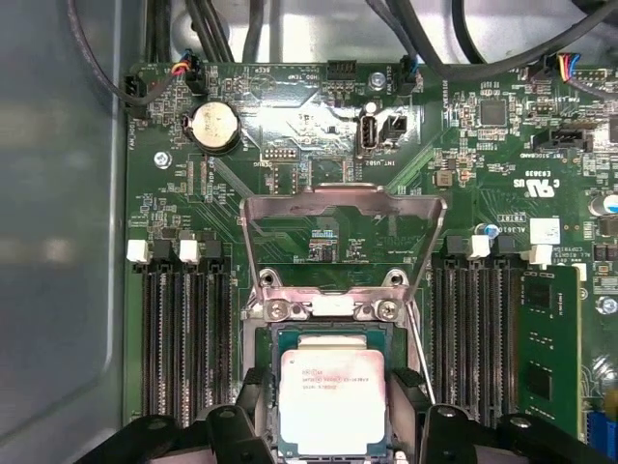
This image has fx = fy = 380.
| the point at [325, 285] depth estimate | 16.6 cm |
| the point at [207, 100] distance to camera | 17.0 cm |
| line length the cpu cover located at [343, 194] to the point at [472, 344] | 8.5 cm |
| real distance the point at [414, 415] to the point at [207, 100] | 14.8 cm |
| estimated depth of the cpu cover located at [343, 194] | 16.7 cm |
